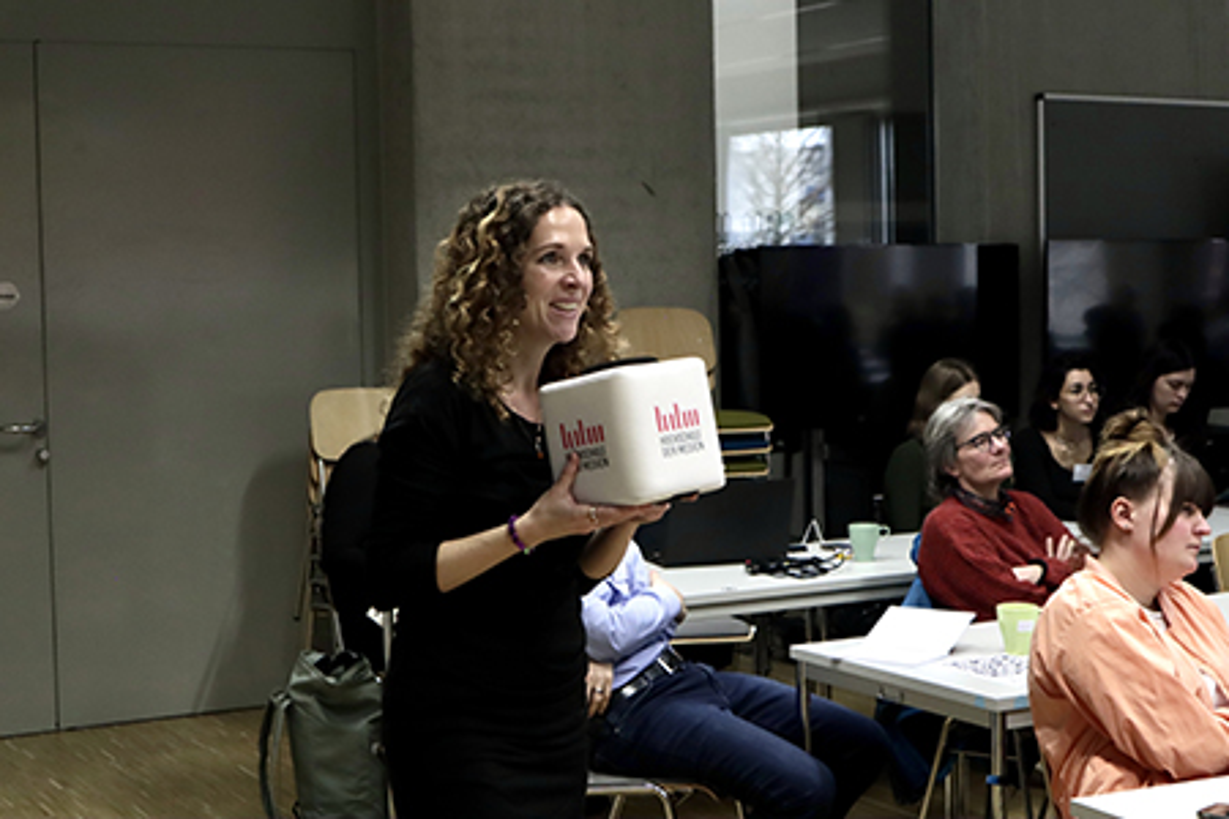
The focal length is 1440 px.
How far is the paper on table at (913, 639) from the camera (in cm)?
316.2
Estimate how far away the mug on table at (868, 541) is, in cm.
437.9
